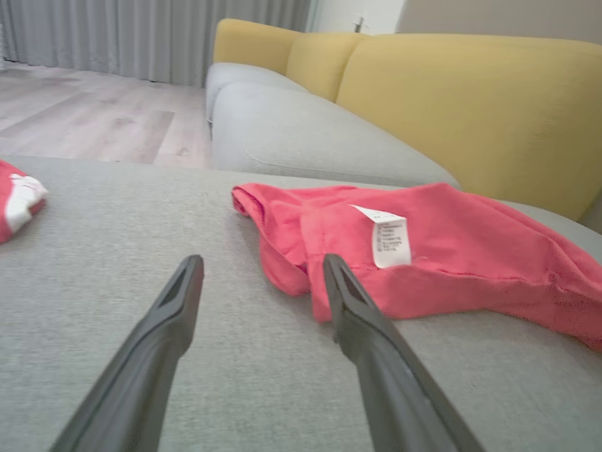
3D dist the jersey at pixel (455, 257) to the surface at (115, 46): 3.95 m
3D dist the surface at (431, 88) to the surface at (8, 259): 1.12 m
3D dist the surface at (562, 169) to the surface at (187, 373): 0.89 m
3D dist the surface at (90, 73) to the surface at (425, 31): 3.18 m
larger camera distance the surface at (8, 259) or the surface at (425, 31): The surface at (425, 31)
depth of the surface at (431, 88): 1.01 m
the jersey at pixel (455, 257) distance to camera: 0.23 m
further back: the surface at (187, 373) or the surface at (90, 73): The surface at (90, 73)
